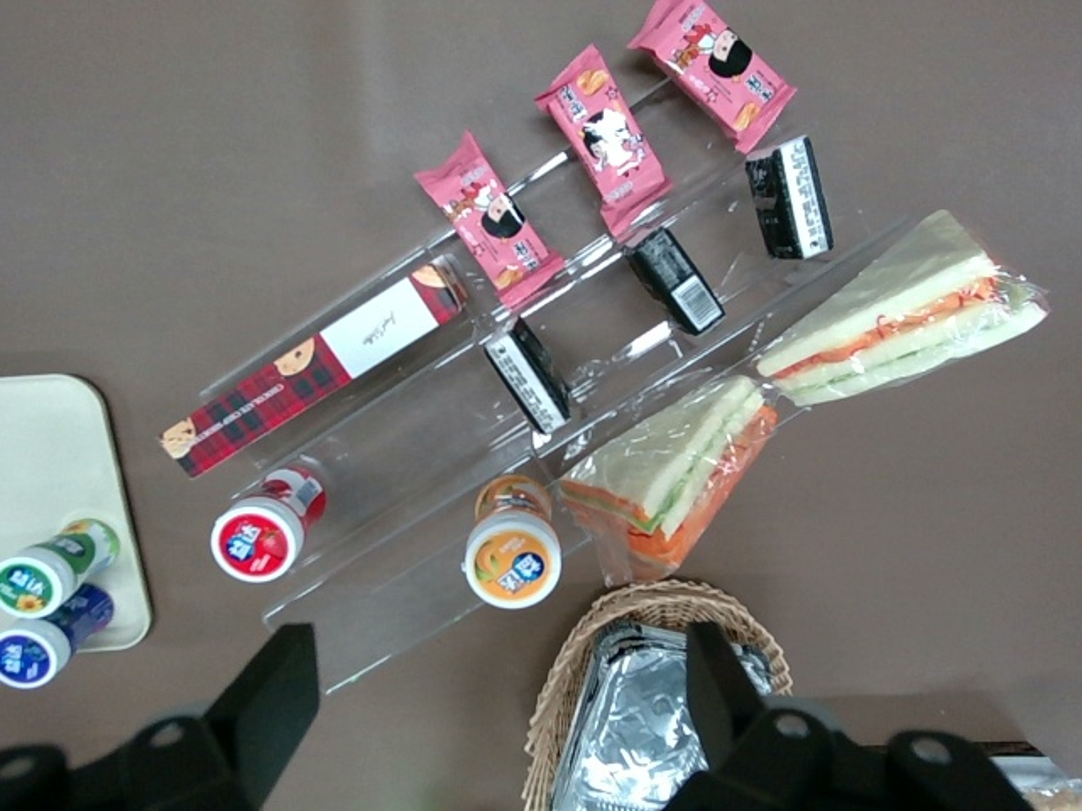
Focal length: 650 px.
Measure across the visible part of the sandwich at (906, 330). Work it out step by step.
Physical size ≈ 13.1 cm
Endpoints: (817, 403), (992, 262)
Apparent size = √((992 - 817)² + (403 - 262)²) = 225 px
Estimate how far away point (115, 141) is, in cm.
52.0
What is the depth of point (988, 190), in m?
0.56
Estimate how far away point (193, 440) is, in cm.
46.5
